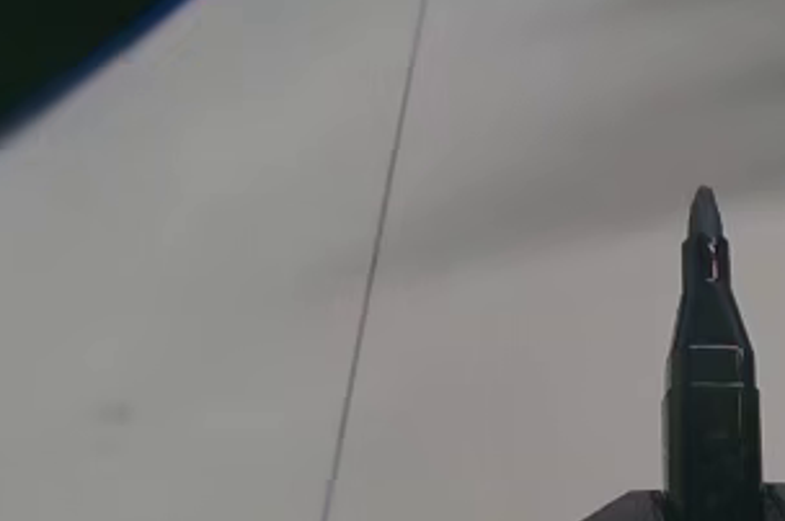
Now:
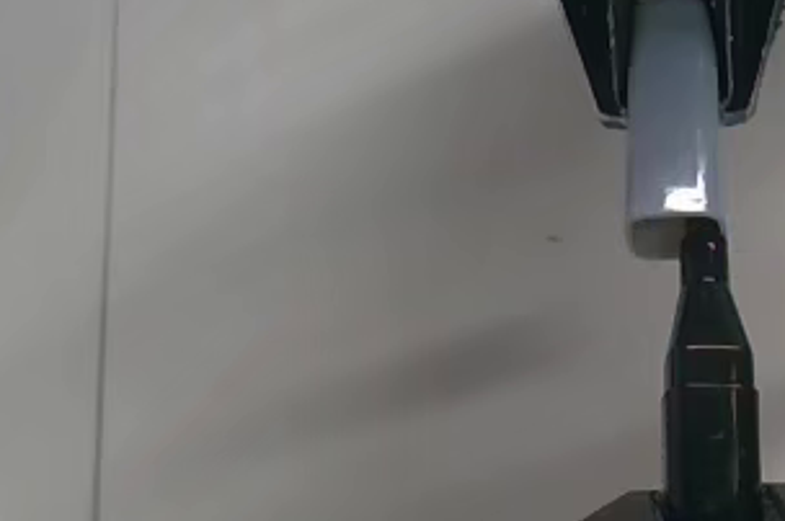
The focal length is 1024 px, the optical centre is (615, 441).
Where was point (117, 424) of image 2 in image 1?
[395, 188]
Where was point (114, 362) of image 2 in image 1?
[400, 143]
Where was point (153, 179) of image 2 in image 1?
[455, 11]
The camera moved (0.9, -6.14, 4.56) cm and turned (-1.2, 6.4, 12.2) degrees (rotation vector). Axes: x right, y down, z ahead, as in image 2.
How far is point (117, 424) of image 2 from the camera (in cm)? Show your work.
In image 1: (395, 188)
Lens distortion: small
With the camera's turn undone = (395, 188) rotated by (1.2, -6.4, -12.2) degrees = (218, 223)
Disparity in y = 223 - 424 = -201 px
Pixels from centre = 223 - 441 = -218 px
Depth = (focal length × move down - pixels from centre × move ahead) / disparity = (1024 × (-6.14) - (-218) × 4.56) / (-201) = (-6287.36 - (-994.08)) / (-201) = -5293.28 / (-201) = 26.3 cm
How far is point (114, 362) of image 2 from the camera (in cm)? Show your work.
In image 1: (400, 143)
Lens distortion: small
With the camera's turn undone = (400, 143) rotated by (1.2, -6.4, -12.2) degrees = (213, 176)
Disparity in y = 176 - 362 = -186 px
Pixels from centre = 176 - 441 = -265 px
Depth = (focal length × move down - pixels from centre × move ahead) / disparity = (1024 × (-6.14) - (-265) × 4.56) / (-186) = (-6287.36 - (-1208.4)) / (-186) = -5078.96 / (-186) = 27.3 cm
